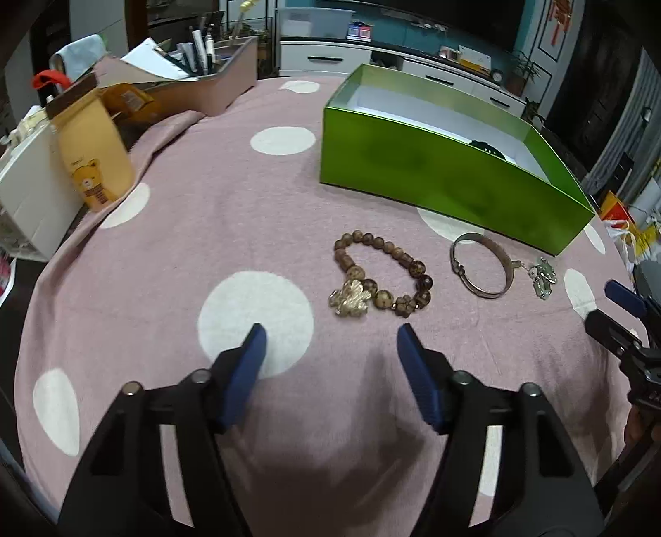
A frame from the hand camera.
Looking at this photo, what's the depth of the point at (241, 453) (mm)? Estimated at 99mm.
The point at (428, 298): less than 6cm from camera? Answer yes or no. No
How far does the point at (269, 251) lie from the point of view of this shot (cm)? 17.2cm.
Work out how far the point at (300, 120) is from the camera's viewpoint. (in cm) I'd say 28.8cm.
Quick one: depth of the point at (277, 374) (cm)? The camera is 12.7cm from the point at (277, 374).
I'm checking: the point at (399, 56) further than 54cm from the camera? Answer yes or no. Yes
